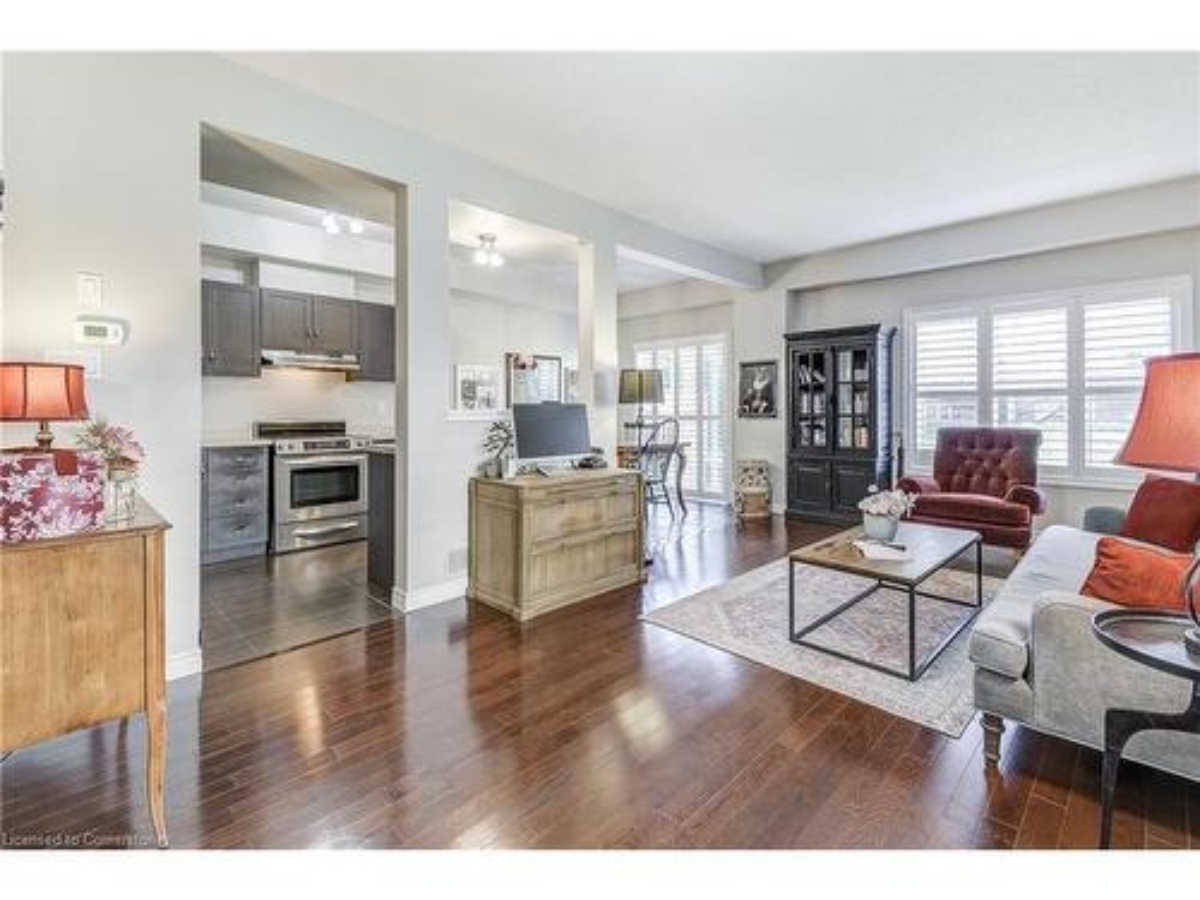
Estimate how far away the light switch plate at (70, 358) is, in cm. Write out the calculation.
Opposite edges: (41, 359), (102, 362)
Actual span: about 25.3 cm
Span in pixels = sqrt((102 - 41)^2 + (362 - 359)^2) = 61 px
Focal length: about 580 px
Distance from the camera = focal length * actual span / span in pixels = 580 * 25.3 / 61 = 240.6 cm
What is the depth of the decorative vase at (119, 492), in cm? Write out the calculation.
Opposite edges: (121, 467), (120, 523)
Actual span: about 17.5 cm
Span in pixels = sqrt((121 - 120)^2 + (523 - 467)^2) = 56 px
Distance from the camera = focal length * actual span / span in pixels = 580 * 17.5 / 56 = 181.2 cm
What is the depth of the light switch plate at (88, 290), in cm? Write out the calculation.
Opposite edges: (90, 272), (90, 309)
Actual span: about 15.5 cm
Span in pixels = 309 - 272 = 37 px
Distance from the camera = focal length * actual span / span in pixels = 580 * 15.5 / 37 = 243.0 cm
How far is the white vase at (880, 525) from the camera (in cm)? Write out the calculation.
Opposite edges: (862, 525), (899, 525)
Actual span: about 20.3 cm
Span in pixels = 899 - 862 = 37 px
Distance from the camera = focal length * actual span / span in pixels = 580 * 20.3 / 37 = 318.2 cm
